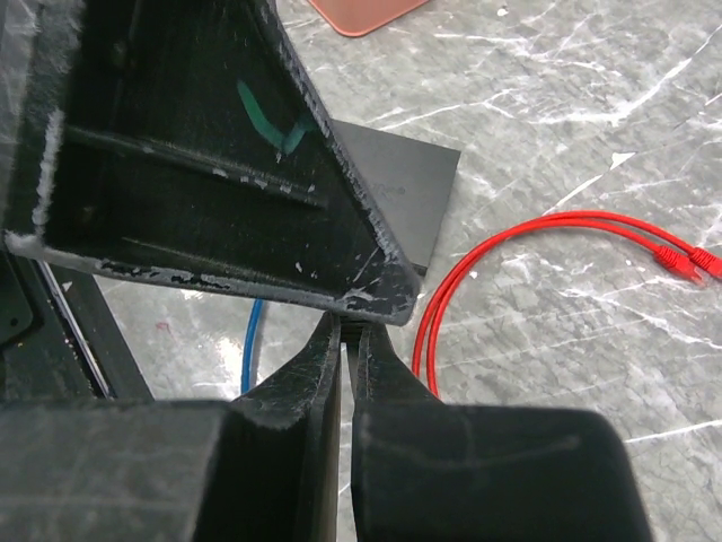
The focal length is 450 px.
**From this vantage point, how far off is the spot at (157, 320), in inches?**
About 13.7 inches.

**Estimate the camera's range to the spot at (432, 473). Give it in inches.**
About 1.2 inches.

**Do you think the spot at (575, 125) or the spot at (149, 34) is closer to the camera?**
The spot at (149, 34).

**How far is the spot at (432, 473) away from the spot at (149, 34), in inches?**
About 3.6 inches.

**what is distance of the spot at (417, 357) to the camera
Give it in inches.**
About 12.8 inches.

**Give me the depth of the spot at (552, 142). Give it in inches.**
About 14.8 inches.

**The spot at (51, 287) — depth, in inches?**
About 14.2 inches.

